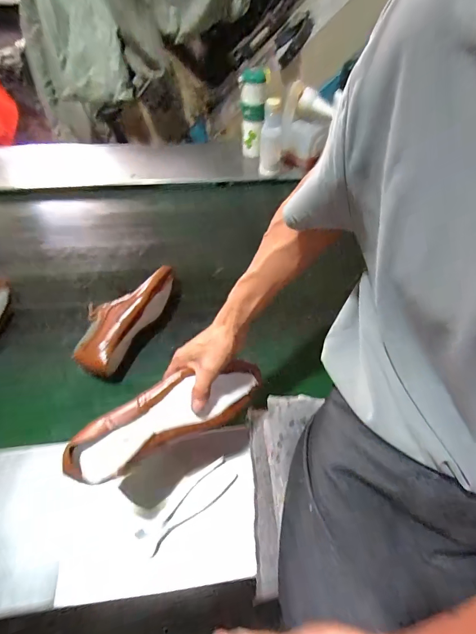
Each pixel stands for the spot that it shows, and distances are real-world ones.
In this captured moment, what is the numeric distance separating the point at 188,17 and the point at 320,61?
0.456m

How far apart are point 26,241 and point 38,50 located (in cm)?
79.7

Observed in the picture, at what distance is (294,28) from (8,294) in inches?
43.31

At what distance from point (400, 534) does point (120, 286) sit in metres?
0.776

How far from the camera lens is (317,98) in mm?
983

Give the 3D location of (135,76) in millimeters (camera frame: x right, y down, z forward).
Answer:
(-337, -801, 1223)

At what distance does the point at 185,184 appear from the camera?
3.446 feet

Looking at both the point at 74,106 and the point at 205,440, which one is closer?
the point at 205,440

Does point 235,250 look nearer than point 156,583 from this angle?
No

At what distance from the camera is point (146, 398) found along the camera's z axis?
0.460 metres

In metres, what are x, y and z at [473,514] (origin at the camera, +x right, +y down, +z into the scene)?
(0.246, 0.209, 0.320)

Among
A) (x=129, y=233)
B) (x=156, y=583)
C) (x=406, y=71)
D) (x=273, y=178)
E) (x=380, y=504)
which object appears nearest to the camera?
(x=406, y=71)

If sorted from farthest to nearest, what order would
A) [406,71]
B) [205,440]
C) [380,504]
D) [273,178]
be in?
[273,178]
[205,440]
[380,504]
[406,71]

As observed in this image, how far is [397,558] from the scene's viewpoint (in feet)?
1.080

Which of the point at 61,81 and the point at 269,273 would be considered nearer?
the point at 269,273

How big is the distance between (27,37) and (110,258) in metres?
0.897

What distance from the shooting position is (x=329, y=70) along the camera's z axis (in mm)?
1128

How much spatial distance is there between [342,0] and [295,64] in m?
0.196

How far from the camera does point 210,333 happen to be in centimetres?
47.9

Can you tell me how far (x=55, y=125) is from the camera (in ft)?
5.536

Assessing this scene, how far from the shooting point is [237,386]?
0.513 metres

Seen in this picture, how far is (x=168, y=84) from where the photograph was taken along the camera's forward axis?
49.79 inches

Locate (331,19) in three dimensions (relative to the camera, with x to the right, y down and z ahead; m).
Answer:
(0.278, -0.853, 1.015)
